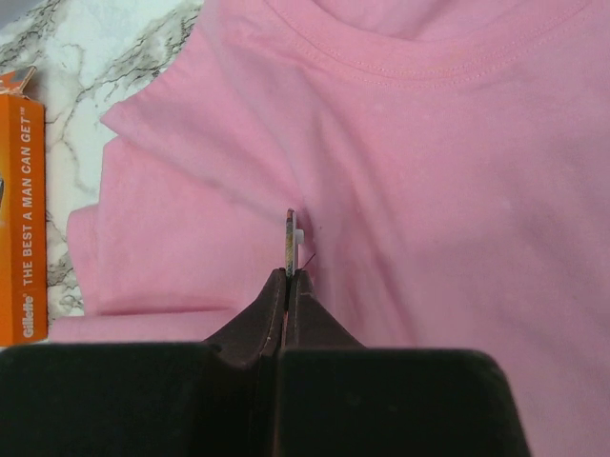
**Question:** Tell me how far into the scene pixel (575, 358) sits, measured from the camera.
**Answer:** Roughly 15.4 centimeters from the viewpoint.

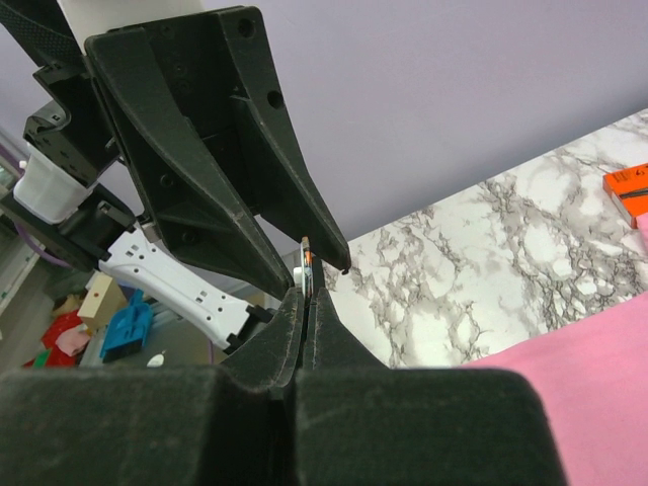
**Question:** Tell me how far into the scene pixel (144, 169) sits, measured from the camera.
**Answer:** Roughly 17.1 centimeters from the viewpoint.

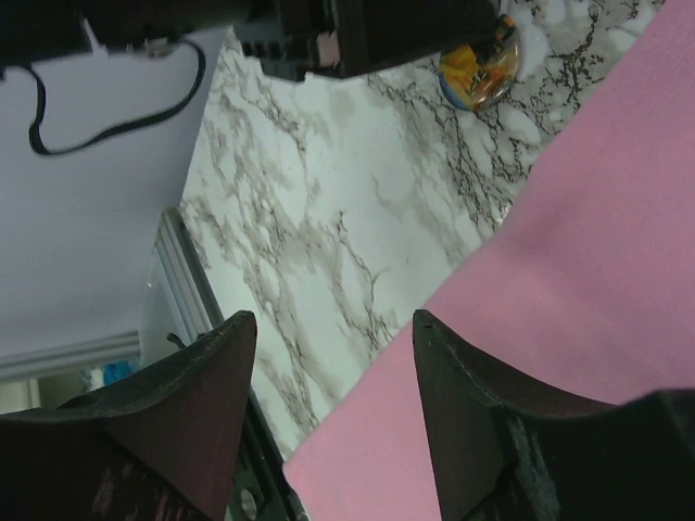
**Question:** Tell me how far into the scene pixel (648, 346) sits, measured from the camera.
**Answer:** Roughly 15.7 centimeters from the viewpoint.

